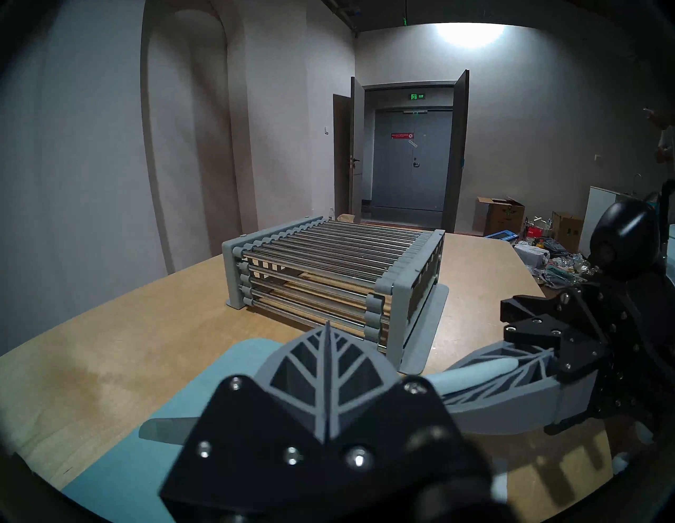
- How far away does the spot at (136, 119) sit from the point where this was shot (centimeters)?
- Somewhere near 106.8 centimeters.
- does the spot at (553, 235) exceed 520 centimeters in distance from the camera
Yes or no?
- no
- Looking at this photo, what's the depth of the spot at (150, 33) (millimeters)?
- 1119 millimeters from the camera.
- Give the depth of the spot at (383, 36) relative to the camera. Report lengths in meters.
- Maybe 3.393 meters.
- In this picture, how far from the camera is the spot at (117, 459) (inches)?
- Around 5.2 inches.
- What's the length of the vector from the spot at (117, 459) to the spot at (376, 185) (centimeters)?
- My estimate is 601.0 centimeters.
